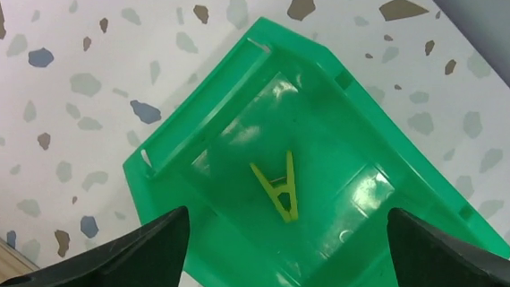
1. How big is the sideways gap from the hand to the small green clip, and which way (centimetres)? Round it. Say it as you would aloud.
One centimetre left.
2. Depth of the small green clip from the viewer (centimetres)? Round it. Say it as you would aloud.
Twenty-three centimetres.
